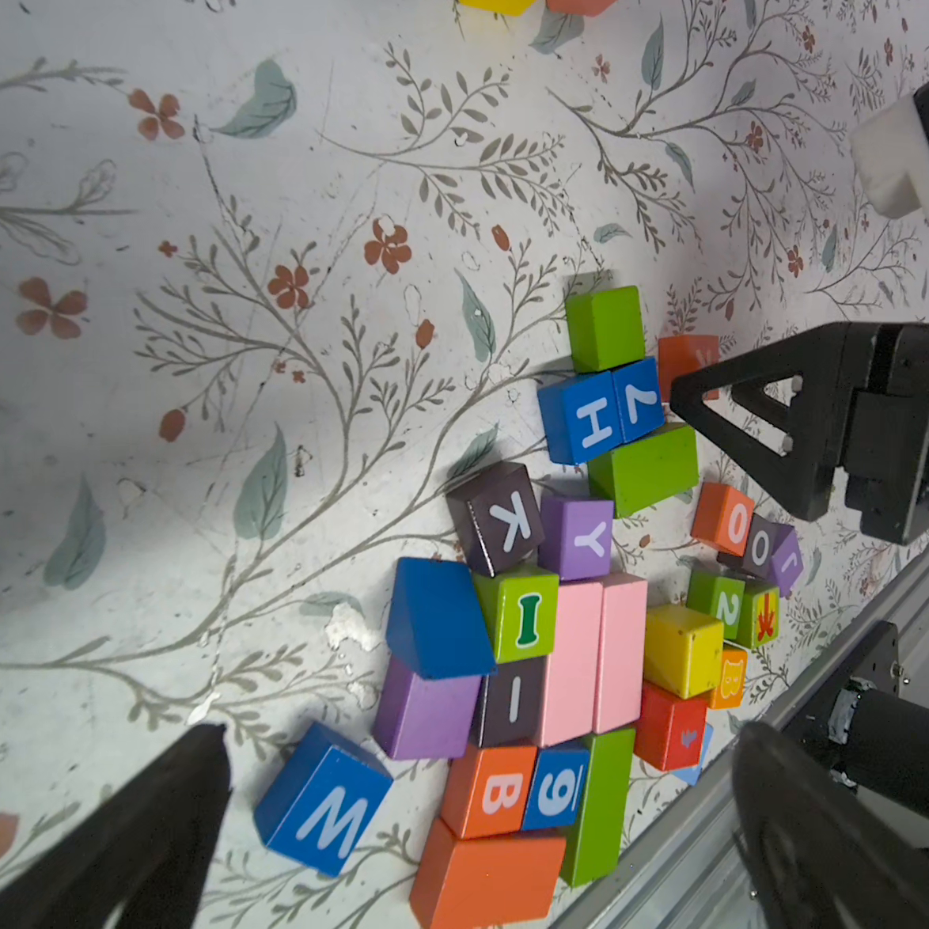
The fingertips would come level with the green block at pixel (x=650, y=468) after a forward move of 15.2 cm.
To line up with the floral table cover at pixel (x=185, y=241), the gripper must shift left.
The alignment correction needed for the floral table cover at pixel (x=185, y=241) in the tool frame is 8.9 cm left and 7.0 cm up.
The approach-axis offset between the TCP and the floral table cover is 9.5 cm.
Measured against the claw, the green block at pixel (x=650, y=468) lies right.
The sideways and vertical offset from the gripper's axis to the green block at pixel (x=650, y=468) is 6.7 cm right and 3.0 cm down.
